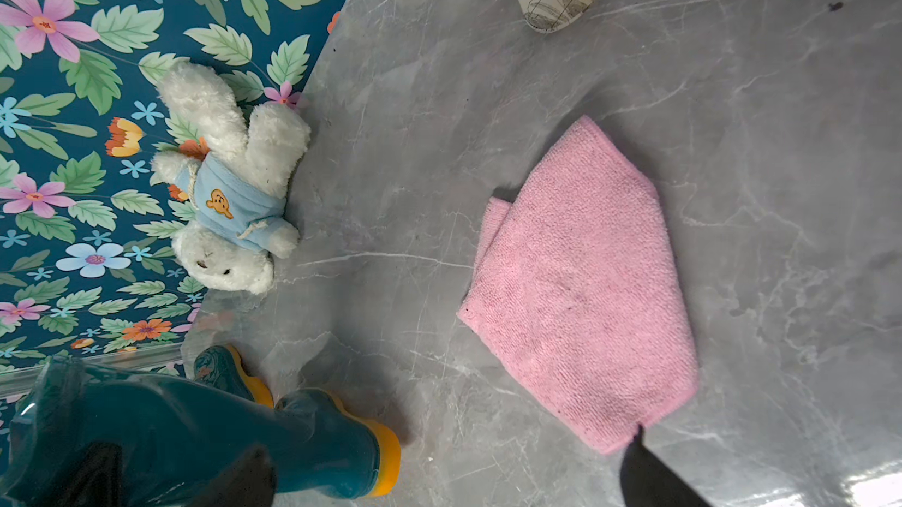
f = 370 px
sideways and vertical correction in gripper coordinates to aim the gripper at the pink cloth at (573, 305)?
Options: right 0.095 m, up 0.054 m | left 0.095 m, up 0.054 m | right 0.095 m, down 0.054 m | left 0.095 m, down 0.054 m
right 0.095 m, down 0.054 m

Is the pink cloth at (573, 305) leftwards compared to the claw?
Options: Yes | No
No

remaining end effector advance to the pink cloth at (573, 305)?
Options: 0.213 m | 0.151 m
0.151 m

